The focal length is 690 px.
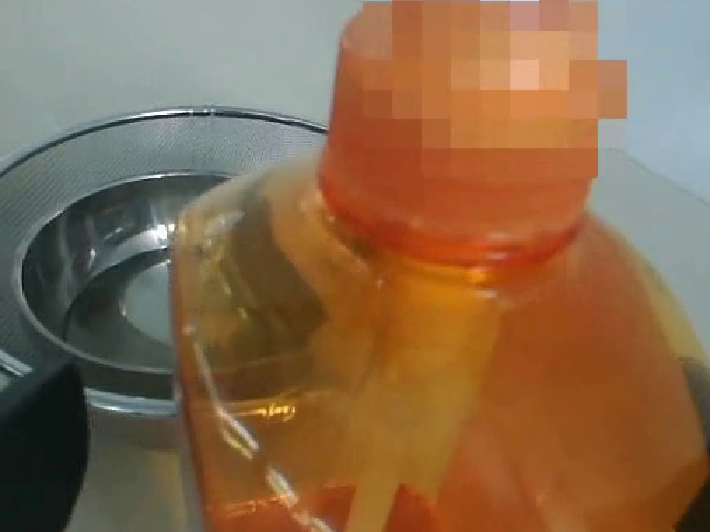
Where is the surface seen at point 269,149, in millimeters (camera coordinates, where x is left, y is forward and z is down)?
(51, 412, -70)

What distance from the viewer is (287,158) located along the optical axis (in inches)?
16.19

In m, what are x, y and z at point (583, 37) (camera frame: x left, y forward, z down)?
(-0.197, 0.581, -0.198)

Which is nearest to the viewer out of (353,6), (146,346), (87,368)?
(87,368)

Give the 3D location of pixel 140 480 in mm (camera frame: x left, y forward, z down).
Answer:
(84, 283, 84)

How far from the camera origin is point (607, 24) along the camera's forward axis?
1.840 feet

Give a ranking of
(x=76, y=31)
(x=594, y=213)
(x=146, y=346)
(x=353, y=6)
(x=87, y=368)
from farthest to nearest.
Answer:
(x=353, y=6) → (x=76, y=31) → (x=594, y=213) → (x=146, y=346) → (x=87, y=368)

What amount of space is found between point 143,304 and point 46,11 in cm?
47.6

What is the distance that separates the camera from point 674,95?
0.532 m

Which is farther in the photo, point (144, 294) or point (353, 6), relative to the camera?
point (353, 6)

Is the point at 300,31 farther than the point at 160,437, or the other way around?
the point at 300,31

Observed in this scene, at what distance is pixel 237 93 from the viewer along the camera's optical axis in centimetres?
58.9

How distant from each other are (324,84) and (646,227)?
0.305 meters

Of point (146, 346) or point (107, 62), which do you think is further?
point (107, 62)

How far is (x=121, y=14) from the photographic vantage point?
0.695 meters

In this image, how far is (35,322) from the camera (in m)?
0.270

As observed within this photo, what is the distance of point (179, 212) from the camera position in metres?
0.367

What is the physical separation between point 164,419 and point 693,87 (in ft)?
1.527

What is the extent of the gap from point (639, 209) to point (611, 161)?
0.071 m

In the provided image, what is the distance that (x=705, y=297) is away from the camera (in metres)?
0.445

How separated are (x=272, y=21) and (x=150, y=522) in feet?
1.947

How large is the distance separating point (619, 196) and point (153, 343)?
38.1 centimetres

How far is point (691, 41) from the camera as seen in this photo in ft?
1.658
